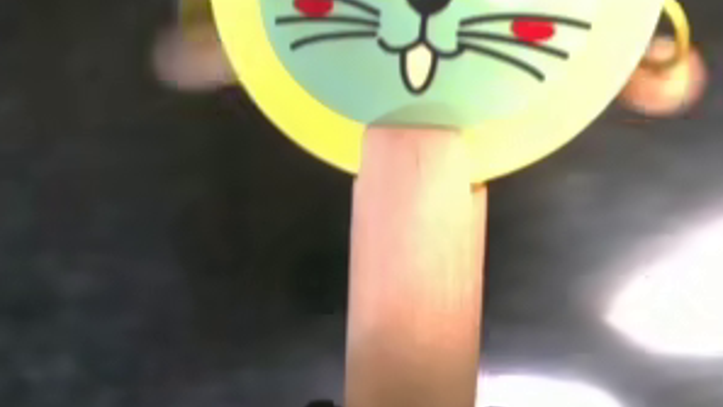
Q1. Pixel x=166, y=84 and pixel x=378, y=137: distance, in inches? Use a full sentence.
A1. distance from pixel x=166, y=84 to pixel x=378, y=137 is roughly 4.5 inches

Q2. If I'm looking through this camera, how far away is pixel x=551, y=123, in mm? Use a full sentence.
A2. The camera sees pixel x=551, y=123 at a depth of 87 millimeters.

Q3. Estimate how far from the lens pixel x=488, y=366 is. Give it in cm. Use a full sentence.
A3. Pixel x=488, y=366 sits 18.8 centimeters from the camera.

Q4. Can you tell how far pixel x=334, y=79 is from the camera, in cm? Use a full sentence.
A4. From the lens, pixel x=334, y=79 is about 9.2 centimeters away.

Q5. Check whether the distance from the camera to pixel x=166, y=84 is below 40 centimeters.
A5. yes

